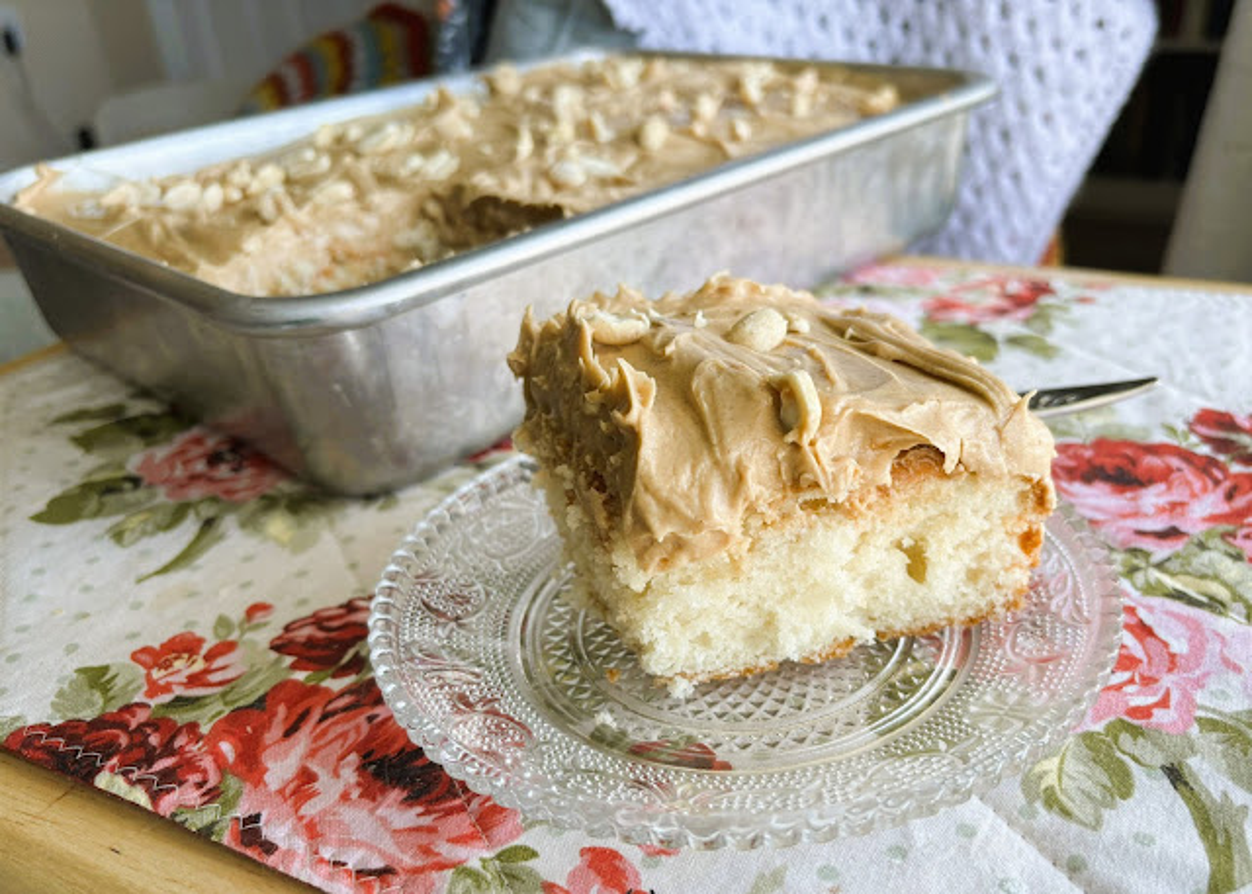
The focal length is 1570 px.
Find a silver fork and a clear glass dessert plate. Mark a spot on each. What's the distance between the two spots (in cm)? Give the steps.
Silver fork: pixel (1086, 396), depth ≈ 40.2 cm
Clear glass dessert plate: pixel (728, 734), depth ≈ 29.4 cm
Offset across the image ≈ 11.9 cm
Depth offset = 40.2 - 29.4 = 10.8 cm
Straight-line distance = √(offset across the image² + depth offset²) = √(11.9² + 10.8²) = 16.1 cm
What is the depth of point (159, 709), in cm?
32.6
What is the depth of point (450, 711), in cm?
29.0
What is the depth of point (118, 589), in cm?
36.8
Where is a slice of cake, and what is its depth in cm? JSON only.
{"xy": [775, 476], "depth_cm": 29.1}
